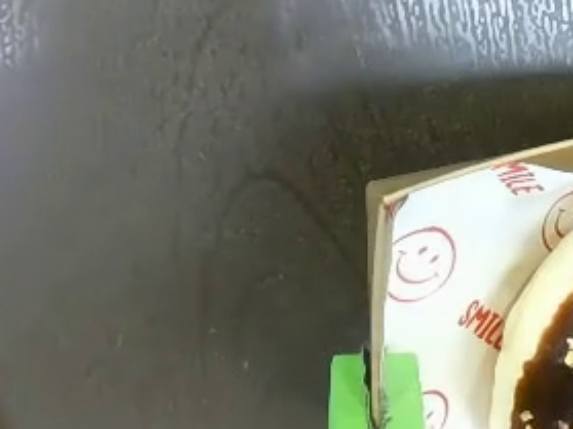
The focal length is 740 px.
What's the depth to the spot at (3, 290)? approx. 23.9 centimeters
Let me know the depth of the spot at (272, 370). approx. 23.7 centimeters
What depth does the camera see the spot at (25, 409) at? approx. 25.5 centimeters
Tell me the distance between the camera and the spot at (364, 315). approx. 22.7 centimeters
